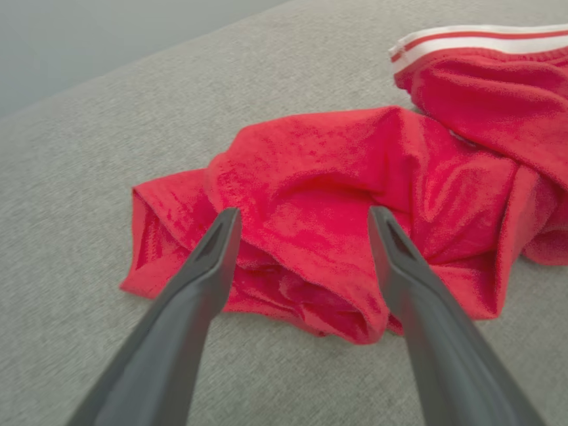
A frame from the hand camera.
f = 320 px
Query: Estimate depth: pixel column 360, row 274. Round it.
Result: about 13 centimeters
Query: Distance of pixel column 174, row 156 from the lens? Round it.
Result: about 22 centimeters
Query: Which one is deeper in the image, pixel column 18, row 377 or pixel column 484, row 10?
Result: pixel column 484, row 10
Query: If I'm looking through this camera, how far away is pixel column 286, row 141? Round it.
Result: about 16 centimeters
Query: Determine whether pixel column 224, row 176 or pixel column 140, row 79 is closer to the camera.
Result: pixel column 224, row 176
